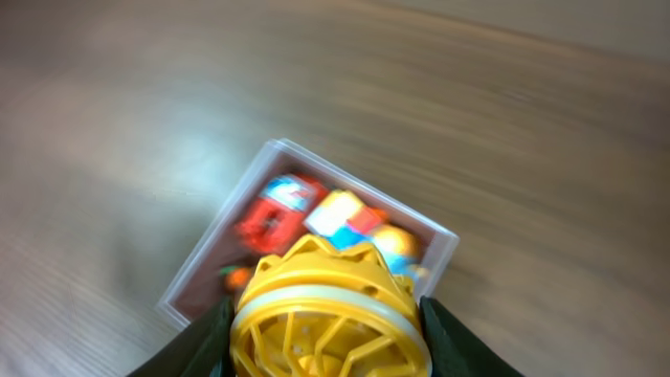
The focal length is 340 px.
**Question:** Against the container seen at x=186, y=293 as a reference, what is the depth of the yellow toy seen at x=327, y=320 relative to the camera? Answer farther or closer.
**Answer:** Closer.

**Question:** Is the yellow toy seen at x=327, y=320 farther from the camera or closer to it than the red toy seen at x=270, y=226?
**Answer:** Closer.

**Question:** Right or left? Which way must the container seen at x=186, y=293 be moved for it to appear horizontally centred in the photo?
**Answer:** Right.

